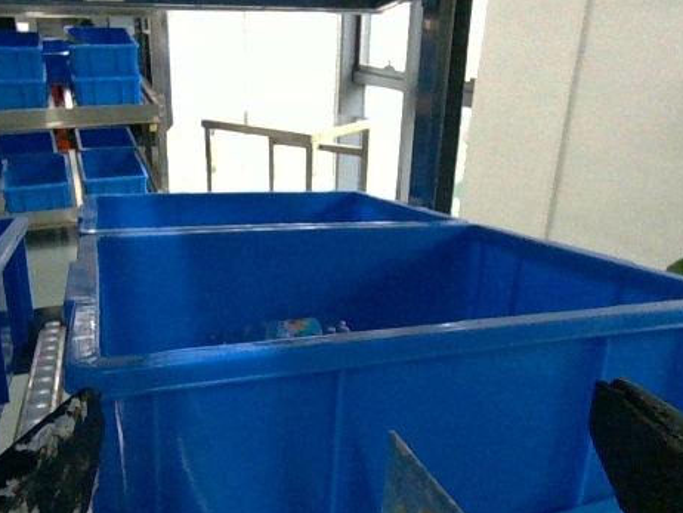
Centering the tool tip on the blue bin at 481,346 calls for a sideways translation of 0.10 metres to the right.
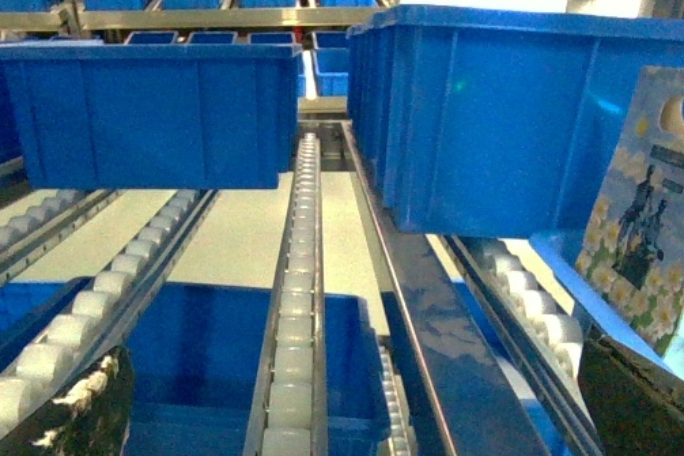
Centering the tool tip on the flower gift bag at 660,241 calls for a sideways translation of 0.18 metres to the right.
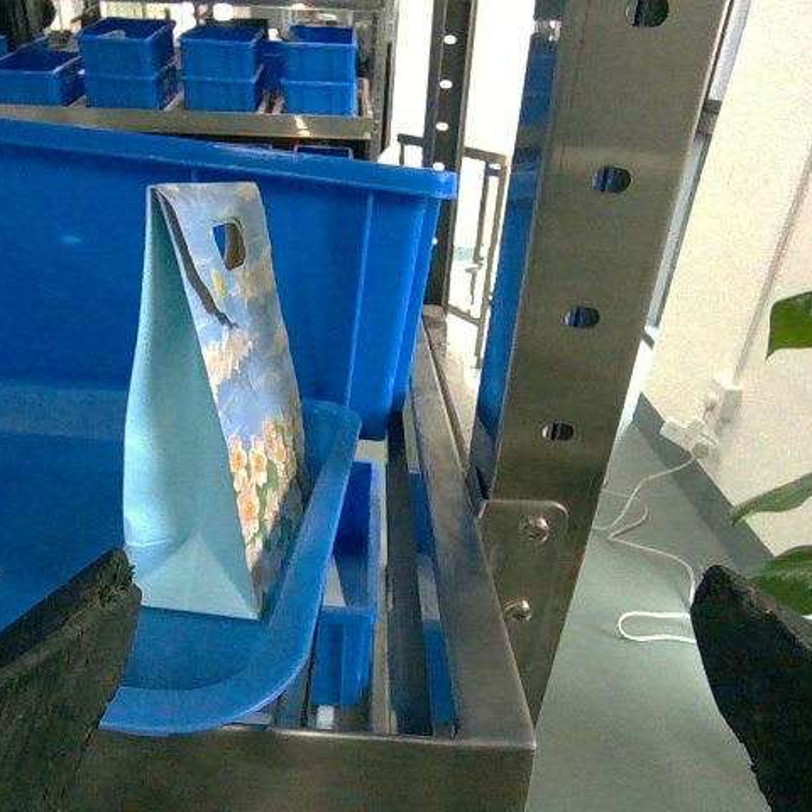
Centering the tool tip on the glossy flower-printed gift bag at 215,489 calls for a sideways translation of 0.06 metres to the left.
